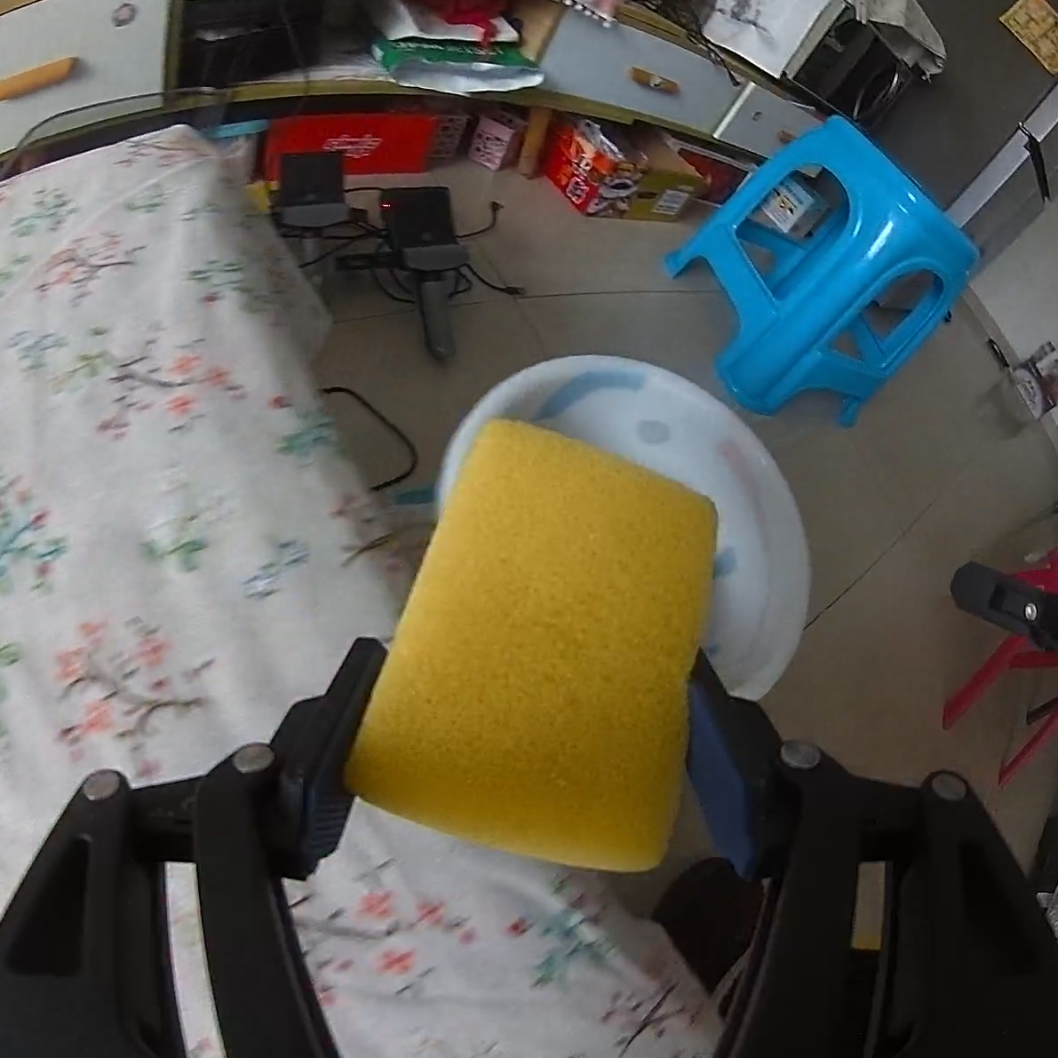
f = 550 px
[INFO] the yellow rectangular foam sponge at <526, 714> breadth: 5.4 cm
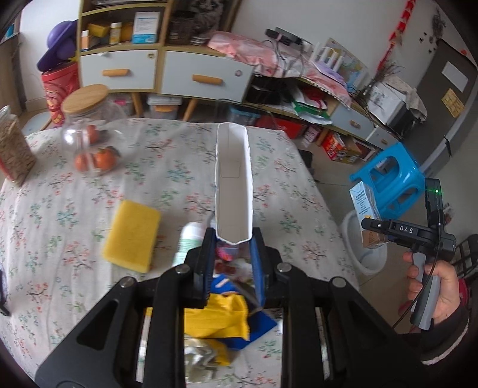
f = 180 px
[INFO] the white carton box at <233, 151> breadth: 2.6 cm
